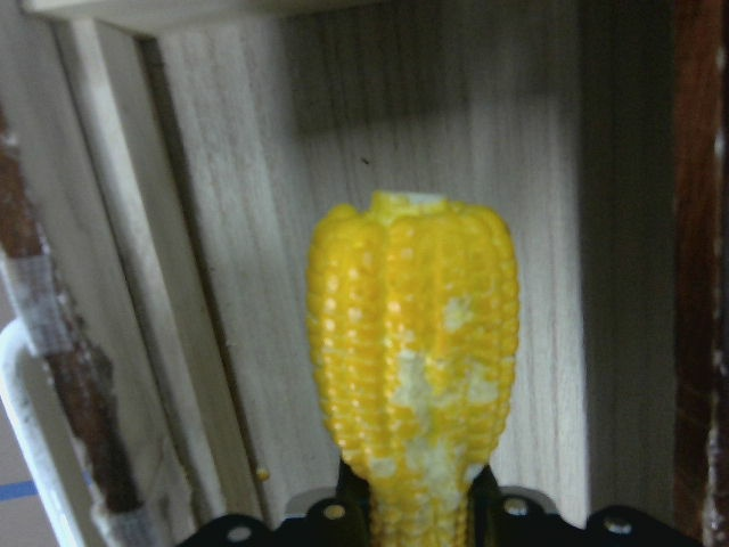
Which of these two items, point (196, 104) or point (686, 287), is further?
point (196, 104)

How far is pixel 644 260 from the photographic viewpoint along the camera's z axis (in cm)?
20.0

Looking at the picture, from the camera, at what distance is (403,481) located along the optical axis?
12.1cm

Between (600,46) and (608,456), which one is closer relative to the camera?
(600,46)

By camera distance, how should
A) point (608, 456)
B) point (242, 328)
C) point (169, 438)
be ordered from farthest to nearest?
1. point (608, 456)
2. point (242, 328)
3. point (169, 438)

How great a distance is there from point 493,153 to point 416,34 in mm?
48

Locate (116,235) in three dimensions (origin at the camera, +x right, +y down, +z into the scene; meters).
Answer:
(-0.068, -0.010, 0.142)

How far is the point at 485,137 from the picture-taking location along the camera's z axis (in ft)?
0.61

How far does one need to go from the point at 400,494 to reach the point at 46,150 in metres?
0.11

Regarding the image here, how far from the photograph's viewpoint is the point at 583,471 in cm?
23.2

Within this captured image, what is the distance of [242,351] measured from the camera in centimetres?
21.0

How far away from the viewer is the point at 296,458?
0.23 m

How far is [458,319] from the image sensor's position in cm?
11.1

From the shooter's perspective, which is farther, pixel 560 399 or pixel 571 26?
pixel 560 399

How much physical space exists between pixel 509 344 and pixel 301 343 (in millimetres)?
110

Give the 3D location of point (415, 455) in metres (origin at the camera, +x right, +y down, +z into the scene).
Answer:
(0.009, 0.041, 0.119)

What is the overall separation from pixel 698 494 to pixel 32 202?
0.17 meters

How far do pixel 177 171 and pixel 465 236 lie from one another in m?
0.12

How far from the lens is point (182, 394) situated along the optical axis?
0.16 meters

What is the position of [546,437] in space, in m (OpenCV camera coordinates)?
(0.073, 0.070, 0.227)

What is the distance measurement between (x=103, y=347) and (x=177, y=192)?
74 millimetres

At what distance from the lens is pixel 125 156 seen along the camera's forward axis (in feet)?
0.45

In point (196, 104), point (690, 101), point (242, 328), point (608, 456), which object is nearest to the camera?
point (690, 101)
